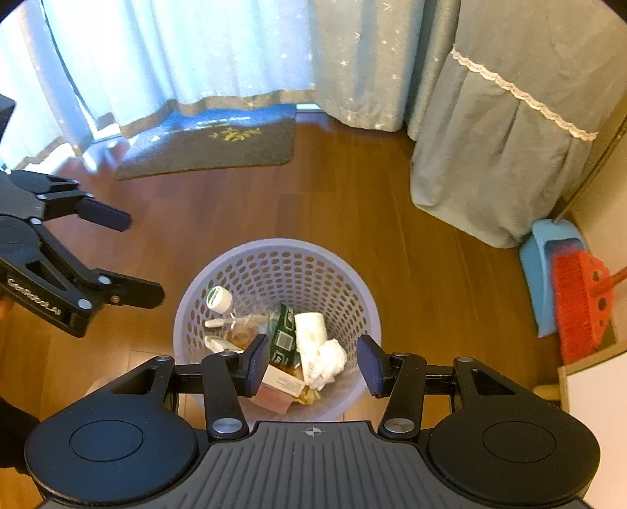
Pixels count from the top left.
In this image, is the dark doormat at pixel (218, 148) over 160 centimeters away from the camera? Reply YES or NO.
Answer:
NO
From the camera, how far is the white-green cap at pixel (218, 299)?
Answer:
~33.9 centimeters
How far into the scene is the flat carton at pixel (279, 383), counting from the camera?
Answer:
~36.0 centimeters
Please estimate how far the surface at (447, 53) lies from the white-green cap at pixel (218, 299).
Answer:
~72.0 centimeters
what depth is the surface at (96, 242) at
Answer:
~63.7 centimeters
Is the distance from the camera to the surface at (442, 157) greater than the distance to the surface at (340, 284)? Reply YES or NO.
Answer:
YES
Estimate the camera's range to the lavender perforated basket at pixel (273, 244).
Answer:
~36.5 centimeters
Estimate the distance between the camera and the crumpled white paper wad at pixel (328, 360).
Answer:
~38.6 centimeters
